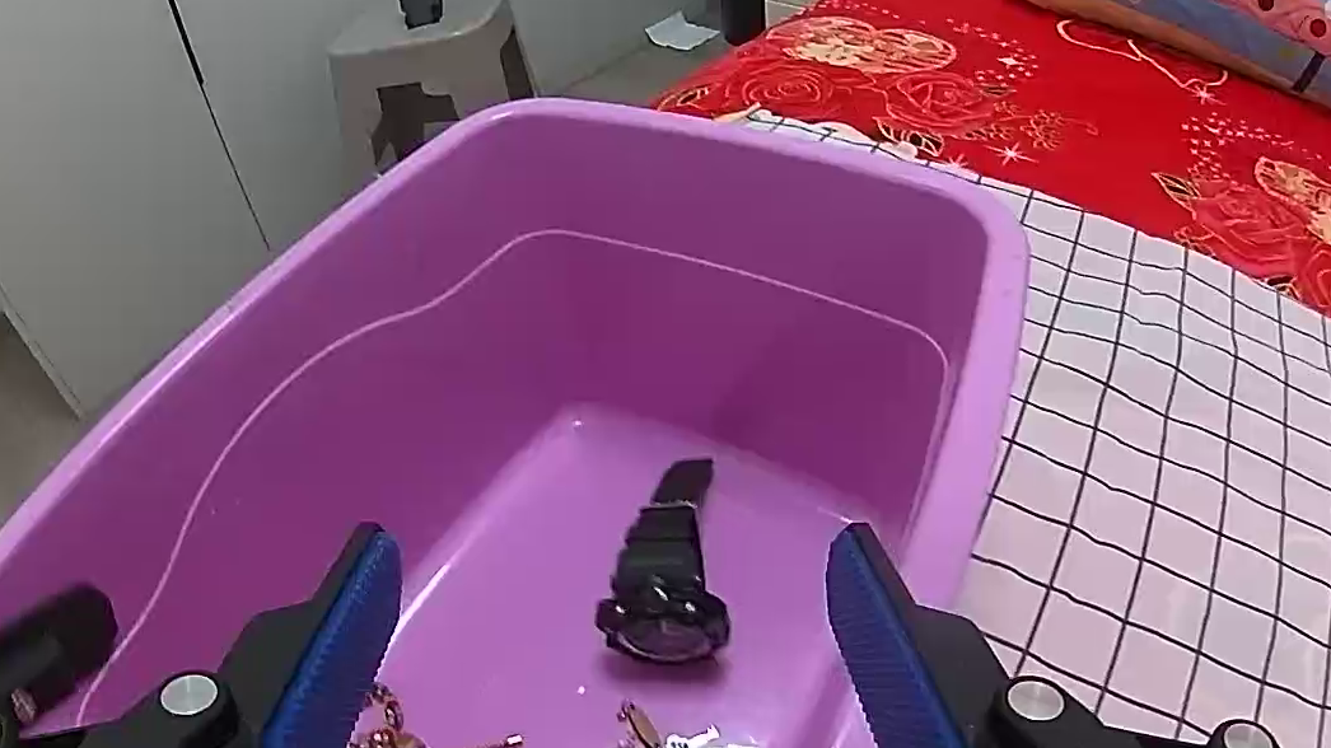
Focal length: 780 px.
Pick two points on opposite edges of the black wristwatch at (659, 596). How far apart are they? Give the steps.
Actual span ≈ 7.2 cm
Opposite edges: (649, 501), (667, 666)
Apparent span = sqrt((667 - 649)^2 + (666 - 501)^2) = 166 px
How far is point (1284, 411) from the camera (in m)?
0.379
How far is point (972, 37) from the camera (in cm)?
82.6
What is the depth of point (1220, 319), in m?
0.442
